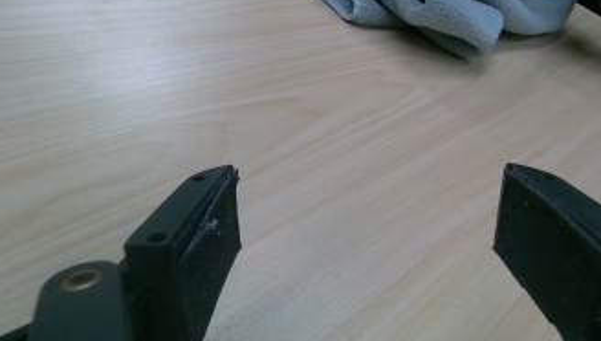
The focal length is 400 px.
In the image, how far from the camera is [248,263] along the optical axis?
15.9 cm

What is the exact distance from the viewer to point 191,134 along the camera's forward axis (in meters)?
0.197

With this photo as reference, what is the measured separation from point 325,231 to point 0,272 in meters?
0.117

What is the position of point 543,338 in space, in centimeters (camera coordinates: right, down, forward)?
(10.3, 7.2, 16.2)

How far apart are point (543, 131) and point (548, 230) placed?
9.25 inches

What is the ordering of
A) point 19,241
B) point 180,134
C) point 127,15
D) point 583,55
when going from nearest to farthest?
point 19,241
point 180,134
point 127,15
point 583,55

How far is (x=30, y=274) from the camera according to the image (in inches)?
5.58

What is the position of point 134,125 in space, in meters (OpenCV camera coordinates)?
(-0.077, -0.021, 0.192)

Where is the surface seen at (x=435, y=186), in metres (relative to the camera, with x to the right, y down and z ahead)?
(0.073, 0.008, 0.210)

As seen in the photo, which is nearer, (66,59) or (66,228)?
(66,228)

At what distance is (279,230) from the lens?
6.76 inches

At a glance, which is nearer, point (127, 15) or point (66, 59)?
point (66, 59)

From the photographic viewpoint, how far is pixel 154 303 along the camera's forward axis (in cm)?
7.1

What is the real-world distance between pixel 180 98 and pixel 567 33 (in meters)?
0.436

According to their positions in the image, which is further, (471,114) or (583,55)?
(583,55)

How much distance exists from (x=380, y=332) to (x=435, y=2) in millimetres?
227

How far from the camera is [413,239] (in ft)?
0.601

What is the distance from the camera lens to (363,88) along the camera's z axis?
25.4 cm

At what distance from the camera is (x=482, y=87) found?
294 millimetres

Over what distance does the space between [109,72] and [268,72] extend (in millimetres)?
86

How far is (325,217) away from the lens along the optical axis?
18.1 cm

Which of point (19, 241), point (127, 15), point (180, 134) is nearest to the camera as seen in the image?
point (19, 241)

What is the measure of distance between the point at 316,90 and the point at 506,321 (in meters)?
0.158
